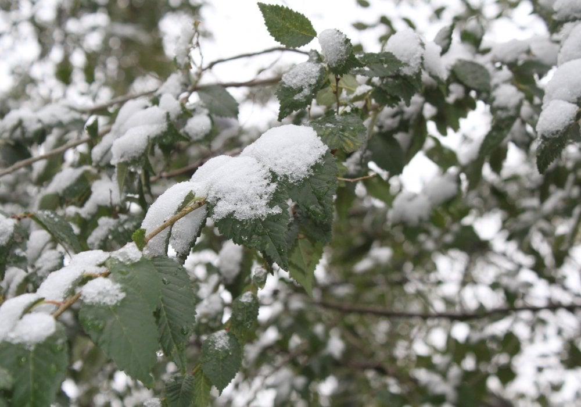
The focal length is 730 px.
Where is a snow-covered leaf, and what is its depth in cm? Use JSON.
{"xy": [221, 358], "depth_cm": 50.8}
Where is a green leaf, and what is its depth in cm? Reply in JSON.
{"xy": [175, 309], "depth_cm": 44.1}
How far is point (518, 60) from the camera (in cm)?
70.4
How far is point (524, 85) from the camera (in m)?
0.68
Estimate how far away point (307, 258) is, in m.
0.57
